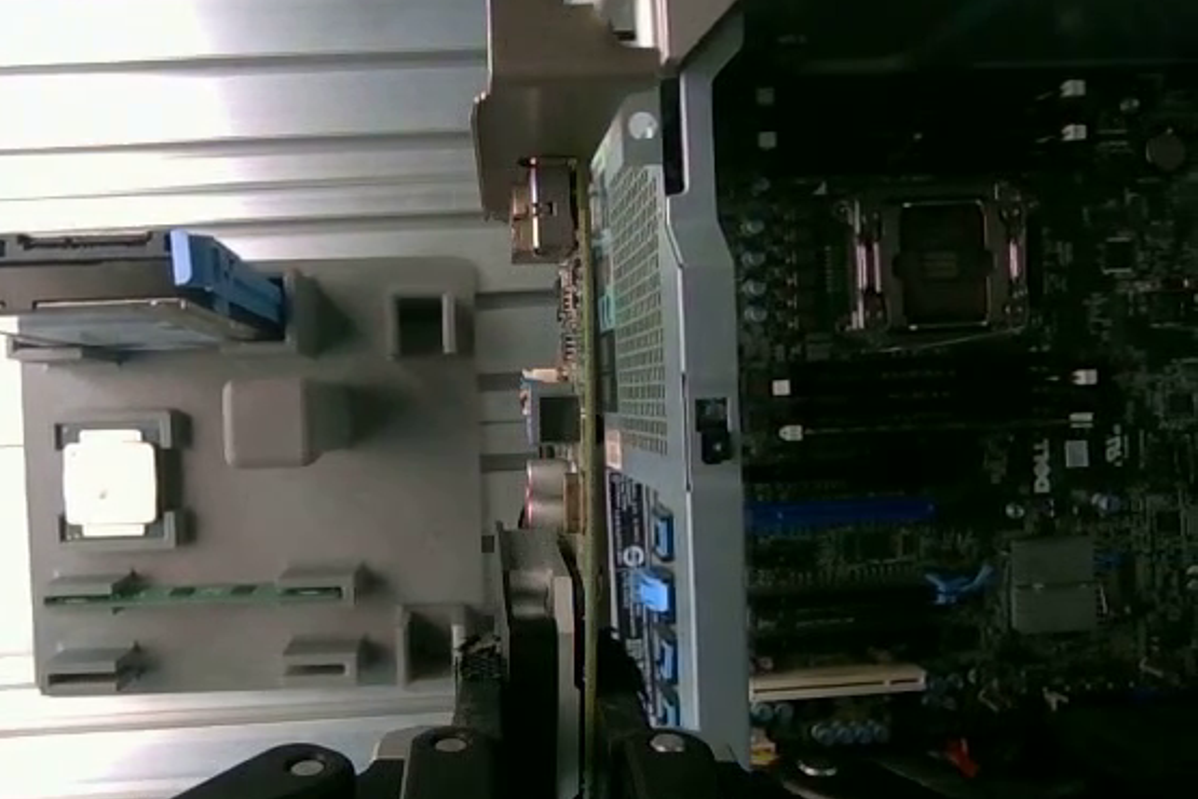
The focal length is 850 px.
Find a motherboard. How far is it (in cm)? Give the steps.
Pixel: (965, 247)
Endpoints: (956, 74), (956, 724)
Size in pixels = 724 − 74 = 650 px
Actual size ≈ 31.3 cm
Distance = focal length × actual size ÷ size in pixels = 850 × 31.3 ÷ 650 = 40.9 cm
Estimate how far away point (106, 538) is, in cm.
39.6
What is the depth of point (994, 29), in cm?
36.0
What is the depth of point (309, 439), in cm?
27.5
